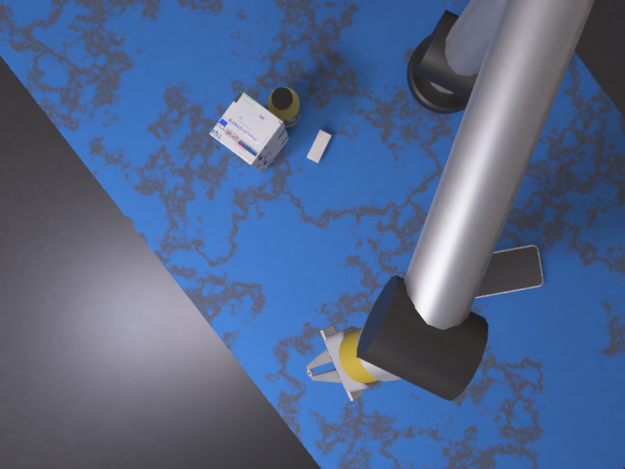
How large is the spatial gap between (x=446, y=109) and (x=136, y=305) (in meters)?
1.136

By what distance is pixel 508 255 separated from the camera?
3.175 ft

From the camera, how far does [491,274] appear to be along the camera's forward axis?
969 millimetres

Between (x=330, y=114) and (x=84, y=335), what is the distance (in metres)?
1.130

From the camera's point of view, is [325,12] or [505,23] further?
[325,12]

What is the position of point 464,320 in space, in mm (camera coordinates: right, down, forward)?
(153, 87, 605)

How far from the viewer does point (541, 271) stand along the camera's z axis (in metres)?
0.970

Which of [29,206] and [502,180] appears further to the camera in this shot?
[29,206]

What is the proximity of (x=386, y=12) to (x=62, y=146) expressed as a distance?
1118 mm

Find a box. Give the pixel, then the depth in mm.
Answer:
[251,132], 780 mm

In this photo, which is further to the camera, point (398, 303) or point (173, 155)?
point (173, 155)

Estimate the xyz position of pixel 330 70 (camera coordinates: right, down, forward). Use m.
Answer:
(0.028, -0.262, 0.964)

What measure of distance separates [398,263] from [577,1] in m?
0.536

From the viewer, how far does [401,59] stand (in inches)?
37.92

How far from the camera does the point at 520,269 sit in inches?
38.13

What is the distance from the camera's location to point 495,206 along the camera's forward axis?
0.557 meters

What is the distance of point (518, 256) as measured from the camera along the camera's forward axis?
3.175 feet

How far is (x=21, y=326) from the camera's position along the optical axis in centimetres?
172.6
